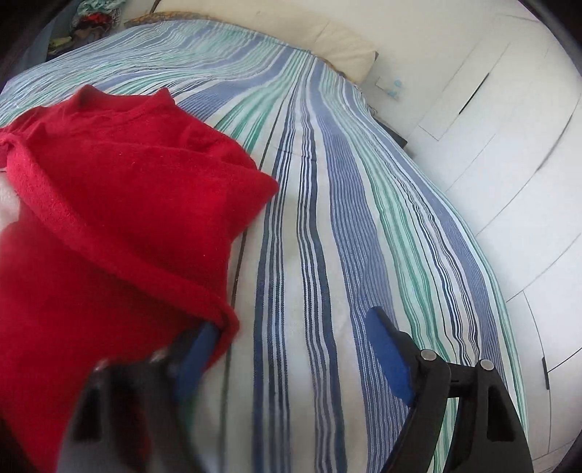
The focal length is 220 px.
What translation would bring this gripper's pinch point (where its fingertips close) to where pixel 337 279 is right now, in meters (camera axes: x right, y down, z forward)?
(0.026, -0.019, 0.009)

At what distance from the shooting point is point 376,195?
0.240 meters

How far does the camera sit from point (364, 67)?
3.306ft

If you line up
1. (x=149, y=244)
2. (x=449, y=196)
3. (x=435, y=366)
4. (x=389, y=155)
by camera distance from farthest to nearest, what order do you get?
(x=449, y=196) > (x=389, y=155) > (x=149, y=244) > (x=435, y=366)

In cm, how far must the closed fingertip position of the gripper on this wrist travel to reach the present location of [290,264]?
2.9

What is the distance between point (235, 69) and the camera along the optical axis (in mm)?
545

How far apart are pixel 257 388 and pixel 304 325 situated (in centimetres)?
4.0

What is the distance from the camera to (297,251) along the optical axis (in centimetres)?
13.8

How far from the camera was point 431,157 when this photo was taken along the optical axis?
1.187m

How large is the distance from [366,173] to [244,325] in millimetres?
252

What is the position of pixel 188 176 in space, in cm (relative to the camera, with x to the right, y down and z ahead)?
(-5.9, -4.2, 11.1)

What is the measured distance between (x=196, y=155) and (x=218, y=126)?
3.68 inches

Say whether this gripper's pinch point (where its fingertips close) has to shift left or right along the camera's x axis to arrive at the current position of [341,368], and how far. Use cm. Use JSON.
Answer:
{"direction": "right", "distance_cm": 2.3}

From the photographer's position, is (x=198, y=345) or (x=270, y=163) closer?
(x=198, y=345)

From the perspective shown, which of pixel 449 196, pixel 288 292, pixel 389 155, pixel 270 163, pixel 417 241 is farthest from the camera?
pixel 449 196

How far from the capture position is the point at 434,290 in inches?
7.18

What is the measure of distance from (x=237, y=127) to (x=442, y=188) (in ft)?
4.214

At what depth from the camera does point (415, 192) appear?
311 millimetres

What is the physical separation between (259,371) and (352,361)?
1.98 inches

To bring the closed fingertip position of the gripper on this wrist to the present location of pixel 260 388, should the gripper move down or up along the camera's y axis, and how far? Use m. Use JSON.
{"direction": "down", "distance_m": 0.020}

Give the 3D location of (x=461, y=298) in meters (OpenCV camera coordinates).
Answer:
(0.185, 0.052, 0.193)

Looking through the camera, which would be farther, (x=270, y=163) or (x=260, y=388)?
(x=270, y=163)

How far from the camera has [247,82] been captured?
1.268 feet

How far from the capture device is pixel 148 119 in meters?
0.133

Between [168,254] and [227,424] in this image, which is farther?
[168,254]

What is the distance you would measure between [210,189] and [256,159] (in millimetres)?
83

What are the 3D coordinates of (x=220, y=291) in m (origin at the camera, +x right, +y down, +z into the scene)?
(-0.032, 0.018, 0.095)
